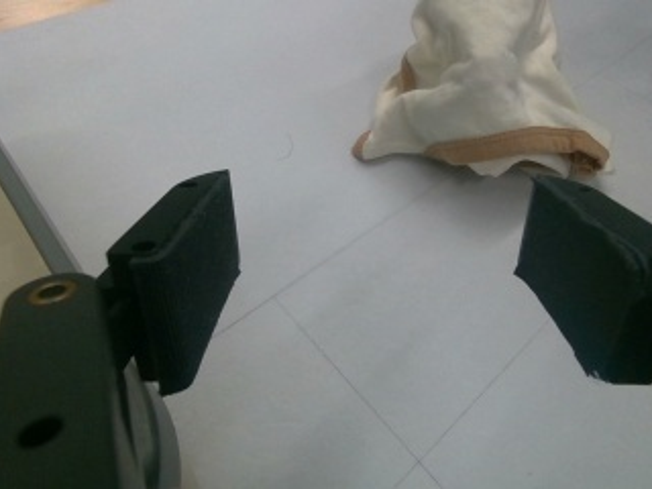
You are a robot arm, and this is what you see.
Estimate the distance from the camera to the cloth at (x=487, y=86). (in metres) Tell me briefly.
0.201 metres from the camera.
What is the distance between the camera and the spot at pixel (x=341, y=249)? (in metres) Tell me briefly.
The depth is 0.220 metres.
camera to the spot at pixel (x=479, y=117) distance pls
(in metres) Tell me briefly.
Close to 0.206 metres.
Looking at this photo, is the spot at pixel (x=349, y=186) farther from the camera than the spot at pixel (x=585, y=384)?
Yes.
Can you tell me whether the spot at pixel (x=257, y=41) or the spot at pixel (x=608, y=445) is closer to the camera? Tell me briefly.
The spot at pixel (x=608, y=445) is the nearer one.
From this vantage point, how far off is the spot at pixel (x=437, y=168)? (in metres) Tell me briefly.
About 0.259 metres from the camera.
